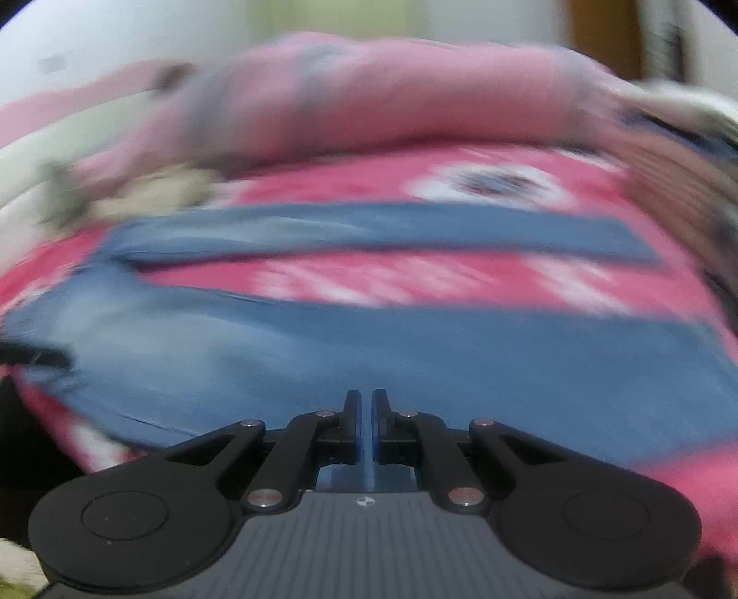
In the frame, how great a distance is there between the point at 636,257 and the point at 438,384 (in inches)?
11.37

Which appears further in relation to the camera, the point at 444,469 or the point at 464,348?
the point at 464,348

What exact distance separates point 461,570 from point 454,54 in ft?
2.74

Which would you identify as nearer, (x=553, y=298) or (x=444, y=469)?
(x=444, y=469)

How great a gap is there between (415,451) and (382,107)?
722mm

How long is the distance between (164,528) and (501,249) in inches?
13.93

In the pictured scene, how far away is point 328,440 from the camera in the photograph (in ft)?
0.29

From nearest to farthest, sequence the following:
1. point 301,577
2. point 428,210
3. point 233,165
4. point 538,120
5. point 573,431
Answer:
point 301,577, point 573,431, point 428,210, point 538,120, point 233,165

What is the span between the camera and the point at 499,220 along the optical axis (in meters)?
0.37

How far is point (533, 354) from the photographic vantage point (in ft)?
0.70

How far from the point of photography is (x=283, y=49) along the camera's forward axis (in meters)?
0.59

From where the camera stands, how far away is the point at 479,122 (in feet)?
2.11

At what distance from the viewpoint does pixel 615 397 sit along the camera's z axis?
0.560 ft

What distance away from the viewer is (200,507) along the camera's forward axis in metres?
0.05

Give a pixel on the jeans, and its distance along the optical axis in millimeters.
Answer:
(415, 360), 226 millimeters

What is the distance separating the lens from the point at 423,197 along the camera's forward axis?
48.9 centimetres

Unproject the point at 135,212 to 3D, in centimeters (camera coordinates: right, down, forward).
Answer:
(-47.7, -21.6, 57.1)

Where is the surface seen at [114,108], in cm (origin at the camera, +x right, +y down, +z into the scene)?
(-99.3, -82.1, 88.7)
